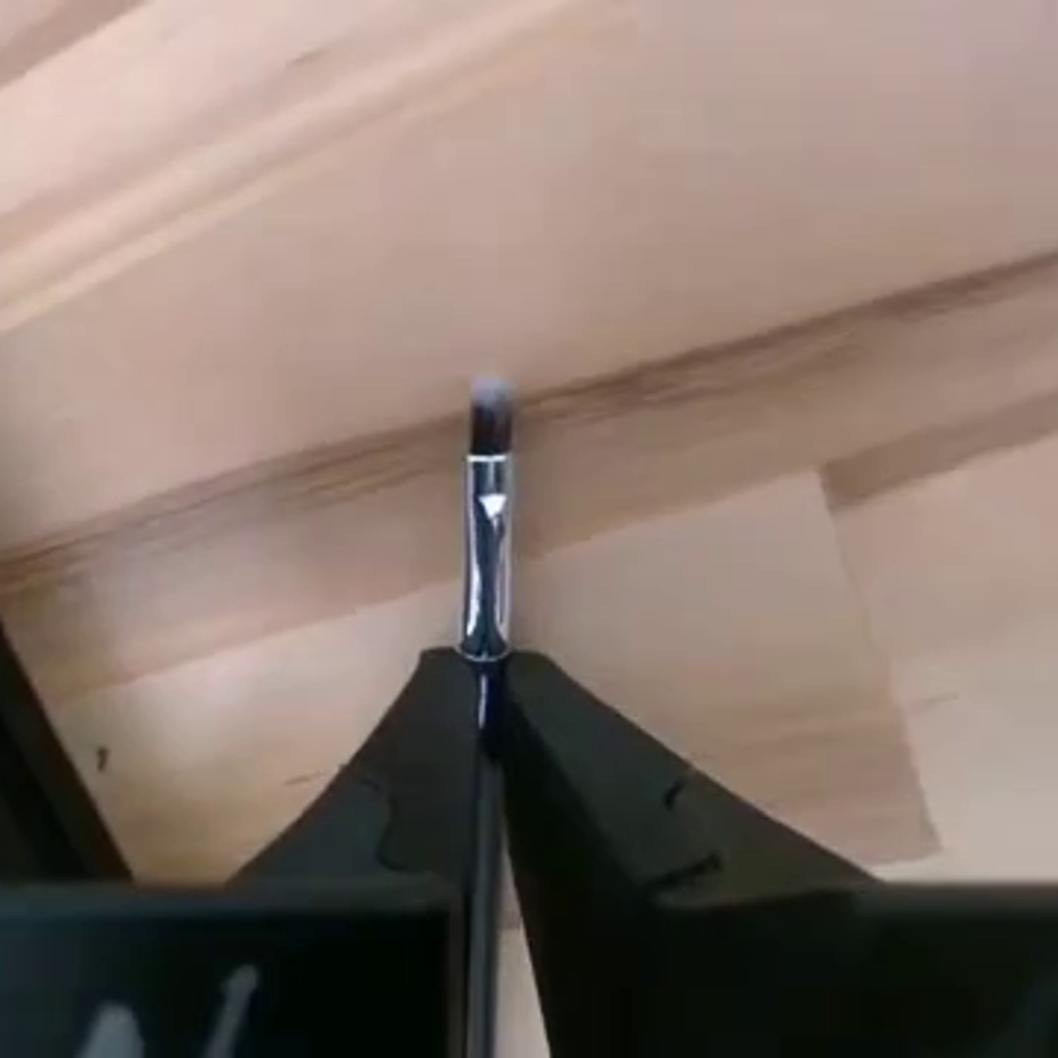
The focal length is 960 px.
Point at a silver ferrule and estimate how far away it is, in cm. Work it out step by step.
Location: (492, 468)
Endpoints: (483, 660), (491, 457)
Apparent size = sqrt((491 - 483)^2 + (660 - 457)^2) = 203 px
Actual size: about 2.2 cm
Depth = focal length * actual size / apparent size = 960 * 2.2 / 203 = 10.4 cm
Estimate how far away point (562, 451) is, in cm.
9.5
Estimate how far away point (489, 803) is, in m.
0.098
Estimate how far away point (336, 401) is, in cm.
9.8
